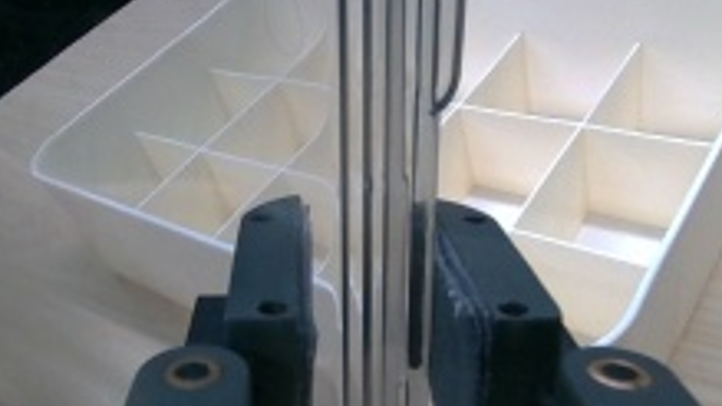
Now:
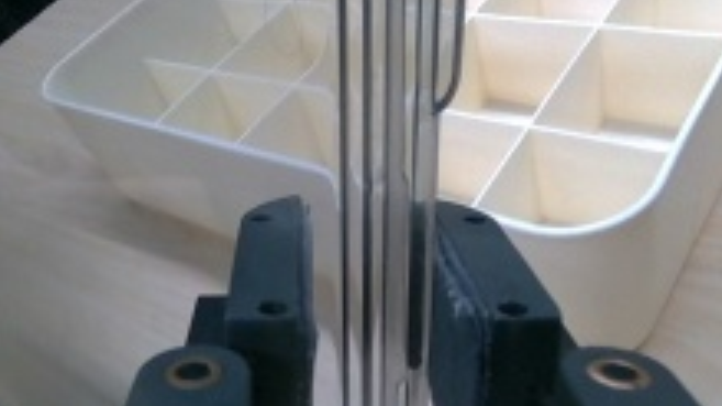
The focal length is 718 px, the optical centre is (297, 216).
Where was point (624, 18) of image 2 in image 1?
[608, 118]
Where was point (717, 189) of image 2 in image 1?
[697, 295]
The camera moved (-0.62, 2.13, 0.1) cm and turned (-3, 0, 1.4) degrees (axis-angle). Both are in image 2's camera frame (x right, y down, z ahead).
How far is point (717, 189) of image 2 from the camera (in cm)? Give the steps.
In image 1: (697, 295)
Lens distortion: small
Without the rotation = (697, 295) rotated by (3, 0, -1.4) degrees = (697, 247)
Disparity in y = 247 - 189 = 58 px
Pixels from centre = 247 - 216 = 31 px
Depth = (focal length · move down - pixels from centre · move ahead) / disparity = (718 · 2.13 - 31 · 0.1) / 58 = (1529.34 - 3.1) / 58 = 1526.24 / 58 = 26.3 cm
